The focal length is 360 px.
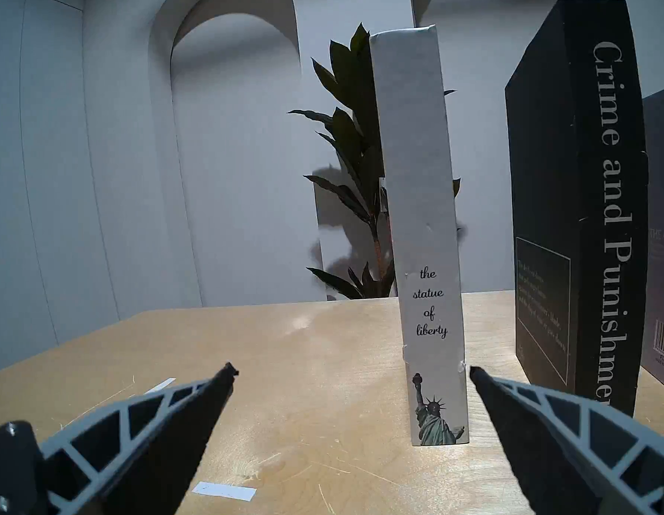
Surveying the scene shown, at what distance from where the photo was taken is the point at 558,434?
2.53 inches

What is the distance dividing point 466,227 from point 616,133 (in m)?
1.531

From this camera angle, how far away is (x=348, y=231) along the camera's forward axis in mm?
1569

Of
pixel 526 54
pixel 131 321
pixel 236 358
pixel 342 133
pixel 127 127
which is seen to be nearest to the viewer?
pixel 526 54

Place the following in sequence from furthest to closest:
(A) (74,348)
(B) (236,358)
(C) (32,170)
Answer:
(C) (32,170) > (A) (74,348) > (B) (236,358)

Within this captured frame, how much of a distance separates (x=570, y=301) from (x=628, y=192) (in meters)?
0.068

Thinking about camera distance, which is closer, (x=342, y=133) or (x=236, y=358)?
(x=236, y=358)

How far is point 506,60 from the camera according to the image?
58.12 inches

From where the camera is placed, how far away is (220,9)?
1789mm

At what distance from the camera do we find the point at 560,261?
209 mm

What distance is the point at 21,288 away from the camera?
1.426m

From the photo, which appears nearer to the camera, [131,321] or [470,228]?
[131,321]

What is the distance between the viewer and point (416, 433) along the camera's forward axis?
23.7 cm

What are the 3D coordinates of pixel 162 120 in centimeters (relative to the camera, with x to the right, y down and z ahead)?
(-86.9, -70.1, 182.8)

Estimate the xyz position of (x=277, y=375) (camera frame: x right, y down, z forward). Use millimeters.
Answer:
(-62, 129, 392)

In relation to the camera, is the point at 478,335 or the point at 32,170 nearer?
the point at 478,335

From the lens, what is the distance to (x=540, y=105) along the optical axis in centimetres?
22.2

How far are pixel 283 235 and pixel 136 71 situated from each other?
110.1 cm

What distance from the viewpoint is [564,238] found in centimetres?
20.0

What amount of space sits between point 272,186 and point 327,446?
5.504 feet

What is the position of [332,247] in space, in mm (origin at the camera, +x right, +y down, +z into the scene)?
(-2, -47, 1598)

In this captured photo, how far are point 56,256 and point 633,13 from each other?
2726 mm

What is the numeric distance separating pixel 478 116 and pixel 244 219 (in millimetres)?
1235
